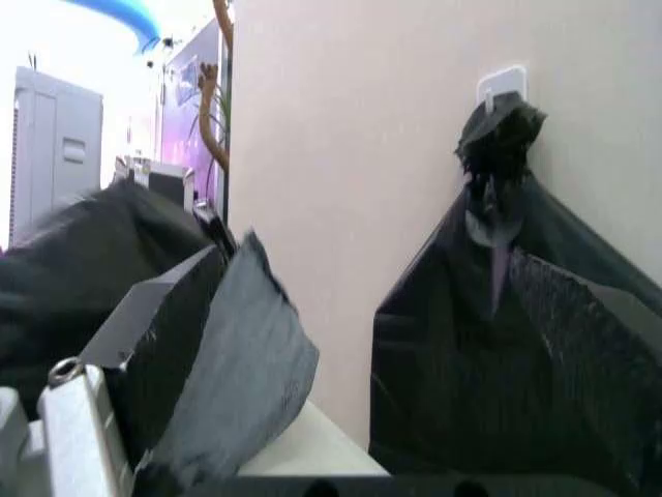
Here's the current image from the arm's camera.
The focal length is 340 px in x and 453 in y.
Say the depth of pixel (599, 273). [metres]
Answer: 0.283
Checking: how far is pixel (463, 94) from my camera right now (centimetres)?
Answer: 39.5
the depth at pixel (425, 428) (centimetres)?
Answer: 38.4
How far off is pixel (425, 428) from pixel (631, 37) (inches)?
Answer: 13.4
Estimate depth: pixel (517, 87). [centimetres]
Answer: 35.0
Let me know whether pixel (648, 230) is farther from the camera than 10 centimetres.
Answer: Yep.
